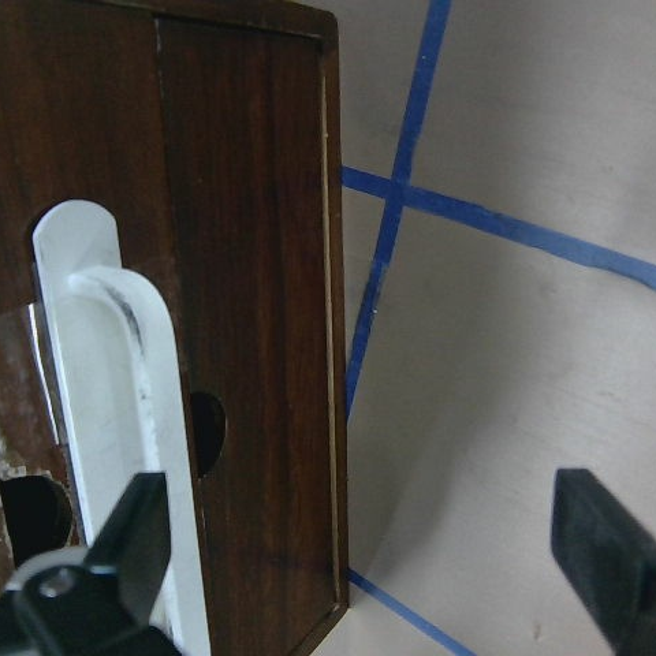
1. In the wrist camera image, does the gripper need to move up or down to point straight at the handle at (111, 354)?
Up.
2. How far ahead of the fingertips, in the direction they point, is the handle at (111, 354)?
Approximately 53 mm.
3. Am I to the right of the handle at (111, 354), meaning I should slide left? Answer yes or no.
Yes.
